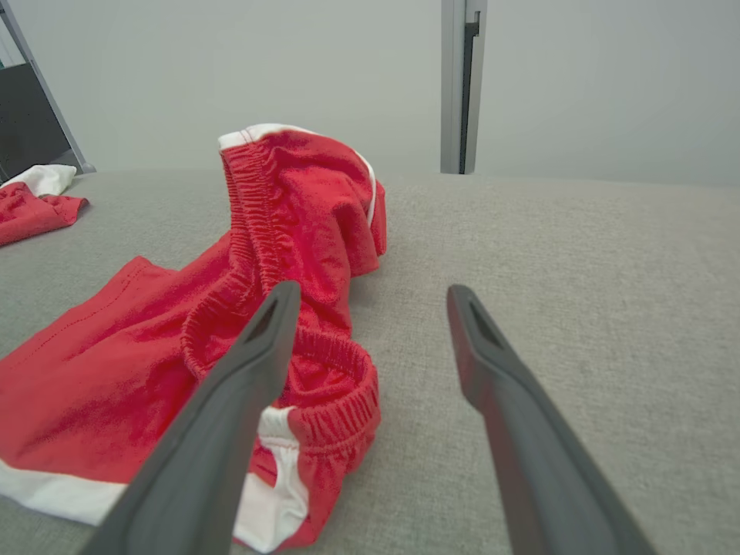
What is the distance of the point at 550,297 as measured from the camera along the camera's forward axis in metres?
0.227

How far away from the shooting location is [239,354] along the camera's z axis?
79mm

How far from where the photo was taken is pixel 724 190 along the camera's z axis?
0.334 m

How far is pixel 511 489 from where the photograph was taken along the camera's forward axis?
6.6 centimetres

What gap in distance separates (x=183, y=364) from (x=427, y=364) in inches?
4.76

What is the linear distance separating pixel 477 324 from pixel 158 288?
191mm

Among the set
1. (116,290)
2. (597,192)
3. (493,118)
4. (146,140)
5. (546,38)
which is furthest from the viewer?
(146,140)

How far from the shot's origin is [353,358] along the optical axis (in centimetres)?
16.5

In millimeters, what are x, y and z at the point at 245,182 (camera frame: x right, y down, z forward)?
(-62, -48, 189)

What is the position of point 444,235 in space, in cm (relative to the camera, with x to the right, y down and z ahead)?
(5.8, -3.3, 29.4)

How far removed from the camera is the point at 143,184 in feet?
1.559

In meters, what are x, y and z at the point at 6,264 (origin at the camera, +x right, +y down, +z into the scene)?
(-0.331, -0.011, 0.337)

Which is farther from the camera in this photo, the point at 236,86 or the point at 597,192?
the point at 236,86

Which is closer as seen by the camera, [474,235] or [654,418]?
[654,418]

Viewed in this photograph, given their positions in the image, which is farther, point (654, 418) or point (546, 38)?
point (546, 38)

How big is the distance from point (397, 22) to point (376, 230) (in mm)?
525

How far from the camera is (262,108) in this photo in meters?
0.750

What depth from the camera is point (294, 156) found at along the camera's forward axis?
0.197m

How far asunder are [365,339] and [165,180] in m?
0.398

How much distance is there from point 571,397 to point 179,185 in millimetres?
459

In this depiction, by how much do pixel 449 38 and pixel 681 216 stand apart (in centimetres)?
44.9

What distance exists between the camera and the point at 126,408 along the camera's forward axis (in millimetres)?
173

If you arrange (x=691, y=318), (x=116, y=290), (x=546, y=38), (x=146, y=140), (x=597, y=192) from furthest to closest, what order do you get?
1. (x=146, y=140)
2. (x=546, y=38)
3. (x=597, y=192)
4. (x=116, y=290)
5. (x=691, y=318)
